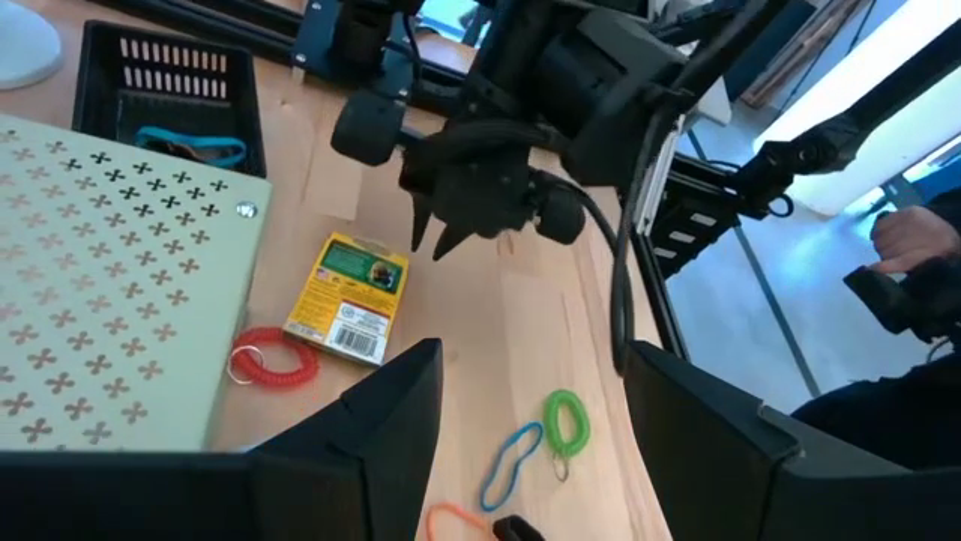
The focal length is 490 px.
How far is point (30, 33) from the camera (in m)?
0.39
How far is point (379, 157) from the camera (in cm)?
31.7
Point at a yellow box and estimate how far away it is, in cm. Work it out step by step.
Location: (346, 310)
Edges: (306, 281), (395, 313)
Size in the image = √((395 − 306)² + (313 − 281)²) = 95 px
Actual size ≈ 6.9 cm
Depth = focal length × actual size ÷ size in the image = 490 × 6.9 ÷ 95 = 35.6 cm
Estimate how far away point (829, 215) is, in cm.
289.6
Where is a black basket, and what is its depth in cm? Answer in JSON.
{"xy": [165, 81], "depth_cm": 40.7}
